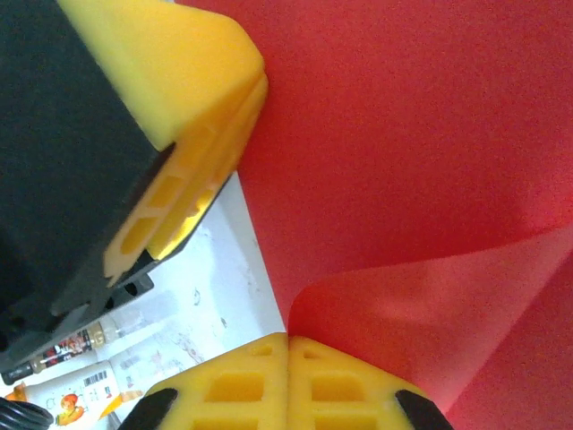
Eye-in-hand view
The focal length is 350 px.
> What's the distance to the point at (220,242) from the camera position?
14.5 cm.
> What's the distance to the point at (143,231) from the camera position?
8.0 cm.
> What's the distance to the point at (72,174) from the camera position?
6.0 cm.
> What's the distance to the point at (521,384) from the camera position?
6.8 cm.
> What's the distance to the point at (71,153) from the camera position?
6.1 cm.
